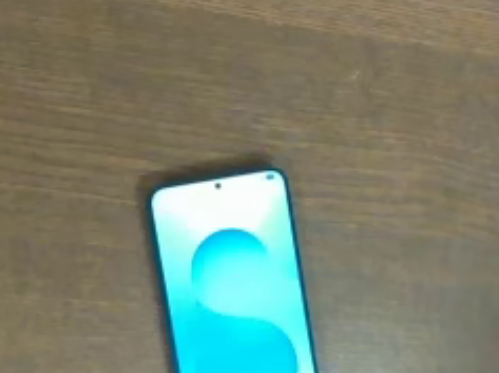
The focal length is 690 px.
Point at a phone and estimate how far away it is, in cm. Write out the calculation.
Position in the image: (224, 232)
Edges: (172, 336), (309, 313)
Size in pixels = sqrt((309 - 172)^2 + (336 - 313)^2) = 139 px
True size: about 7.5 cm
Distance from the camera = focal length * true size / size in pixels = 690 * 7.5 / 139 = 37.2 cm
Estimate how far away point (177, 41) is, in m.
0.365
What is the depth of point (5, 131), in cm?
34.9
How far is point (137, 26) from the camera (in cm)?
36.1
